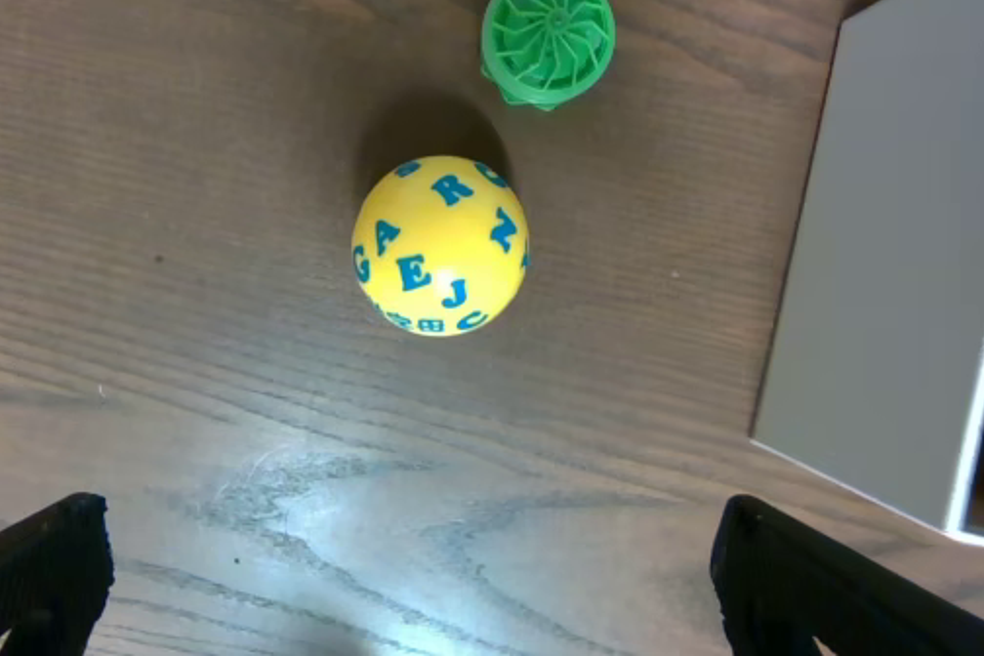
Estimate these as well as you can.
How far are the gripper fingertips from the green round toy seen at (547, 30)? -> 20.9 centimetres
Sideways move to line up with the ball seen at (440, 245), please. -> Right 1.3 centimetres
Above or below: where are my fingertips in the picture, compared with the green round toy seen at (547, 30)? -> Below
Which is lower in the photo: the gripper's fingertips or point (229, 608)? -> Point (229, 608)
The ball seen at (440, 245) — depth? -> 20.8 centimetres
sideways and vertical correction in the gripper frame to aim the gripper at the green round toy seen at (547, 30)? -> Right 5.6 centimetres, then up 6.0 centimetres
